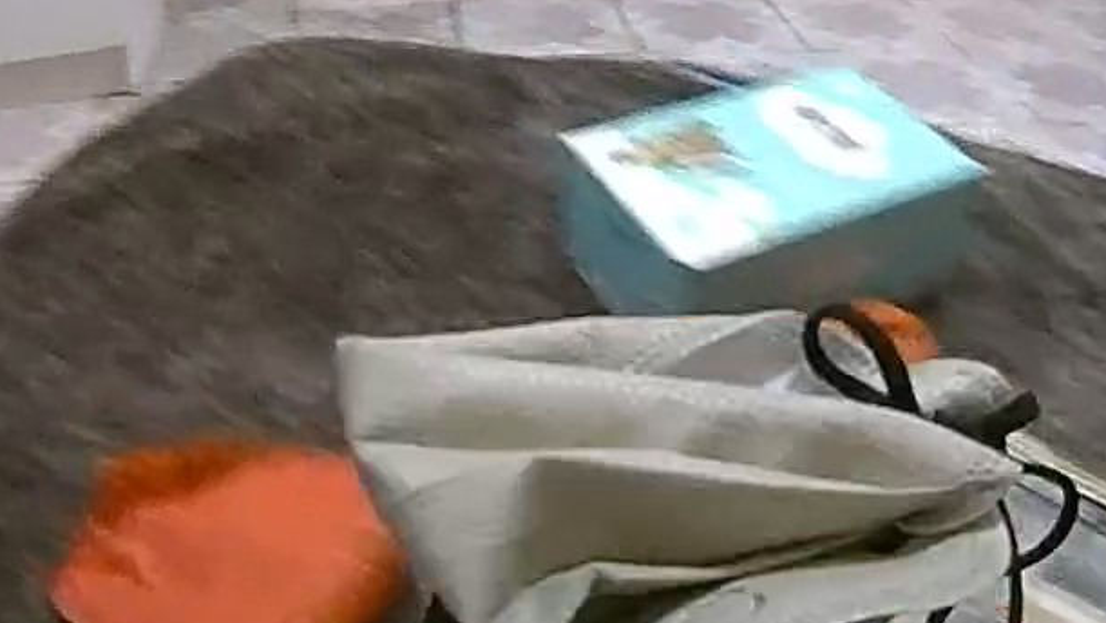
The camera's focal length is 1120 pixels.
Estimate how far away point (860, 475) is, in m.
0.120
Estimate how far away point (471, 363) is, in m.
0.126
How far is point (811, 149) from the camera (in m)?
0.336
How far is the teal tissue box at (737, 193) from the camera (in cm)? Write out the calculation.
True size ≈ 13.3 cm
Endpoints: (559, 203), (983, 181)
Size in pixels = √((983 − 559)² + (203 − 181)²) = 425 px
Distance = focal length × true size ÷ size in pixels = 1120 × 13.3 ÷ 425 = 35.0 cm
